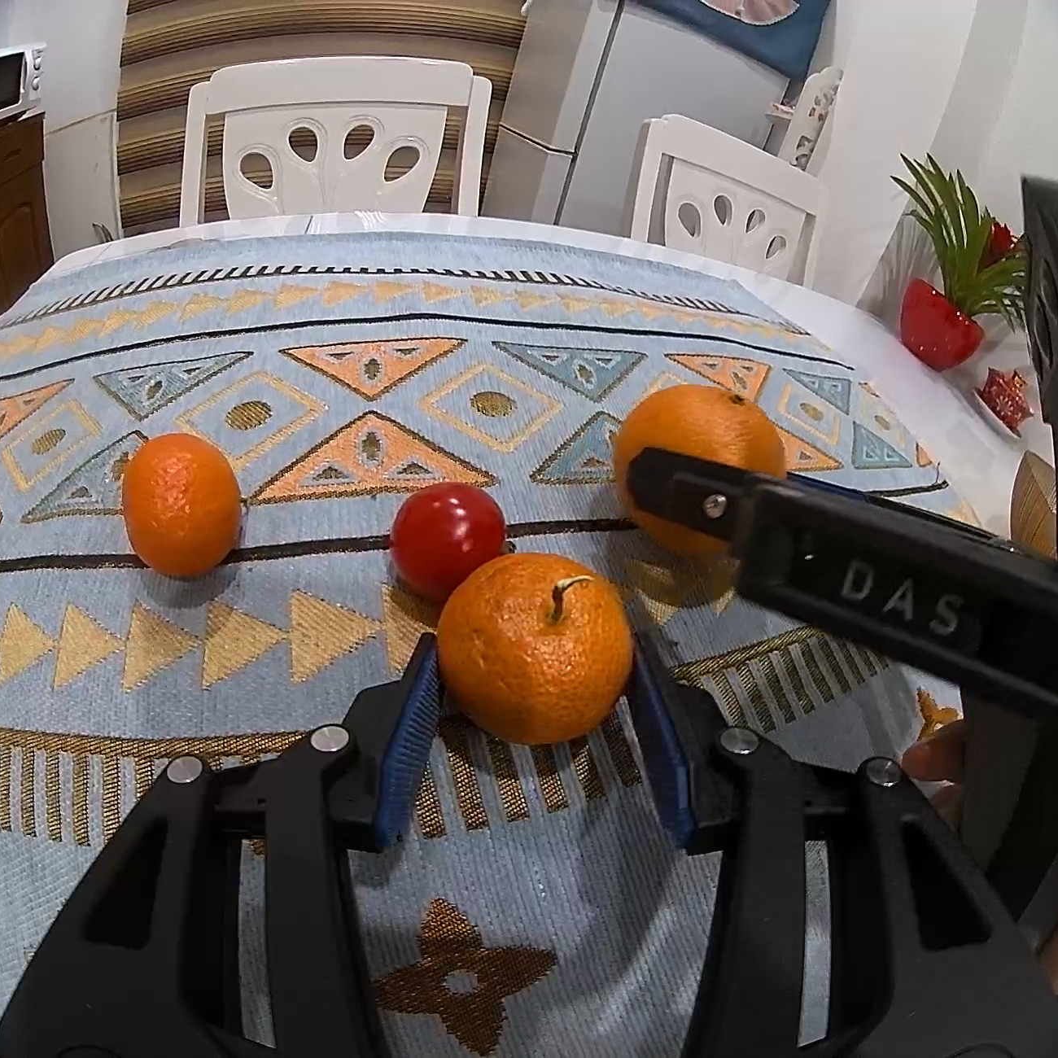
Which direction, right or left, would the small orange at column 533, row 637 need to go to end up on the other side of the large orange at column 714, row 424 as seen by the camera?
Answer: Right
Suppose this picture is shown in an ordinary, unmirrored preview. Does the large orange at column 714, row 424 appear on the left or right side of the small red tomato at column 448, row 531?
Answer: Right
